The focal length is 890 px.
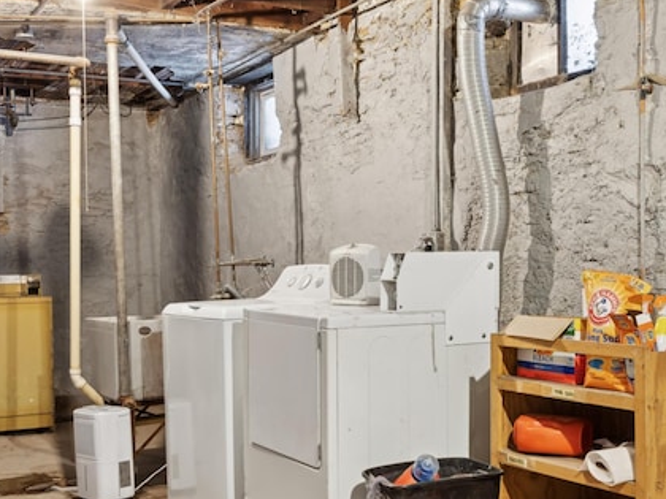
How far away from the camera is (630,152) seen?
2859 mm

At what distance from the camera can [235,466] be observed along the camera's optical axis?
341 cm

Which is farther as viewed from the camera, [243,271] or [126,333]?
[243,271]

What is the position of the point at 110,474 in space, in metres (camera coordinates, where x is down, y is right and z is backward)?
(1.01, -1.00, -3.98)

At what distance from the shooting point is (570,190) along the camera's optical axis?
309cm

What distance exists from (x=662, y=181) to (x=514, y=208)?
69 centimetres

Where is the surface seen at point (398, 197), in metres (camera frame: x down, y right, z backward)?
(-0.23, 0.29, -3.94)

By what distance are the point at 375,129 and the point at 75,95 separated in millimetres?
1531

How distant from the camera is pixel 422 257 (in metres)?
2.99

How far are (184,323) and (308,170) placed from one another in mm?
1311

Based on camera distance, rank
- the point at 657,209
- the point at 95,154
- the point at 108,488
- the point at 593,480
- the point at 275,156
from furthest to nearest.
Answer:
the point at 95,154 → the point at 275,156 → the point at 108,488 → the point at 657,209 → the point at 593,480

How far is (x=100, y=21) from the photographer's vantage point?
4530 millimetres

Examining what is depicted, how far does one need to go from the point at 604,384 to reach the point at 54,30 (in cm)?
360

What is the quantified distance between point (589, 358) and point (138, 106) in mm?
5280

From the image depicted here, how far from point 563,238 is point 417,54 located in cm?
116

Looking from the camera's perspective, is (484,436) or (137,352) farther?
(137,352)

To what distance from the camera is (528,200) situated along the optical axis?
3.28 meters

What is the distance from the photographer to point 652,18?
2.79m

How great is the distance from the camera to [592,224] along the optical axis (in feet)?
9.83

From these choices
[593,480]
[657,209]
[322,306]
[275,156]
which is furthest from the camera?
[275,156]

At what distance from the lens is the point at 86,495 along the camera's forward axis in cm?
404

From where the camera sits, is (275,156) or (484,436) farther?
(275,156)

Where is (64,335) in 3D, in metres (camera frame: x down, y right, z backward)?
(0.65, -2.05, -6.76)
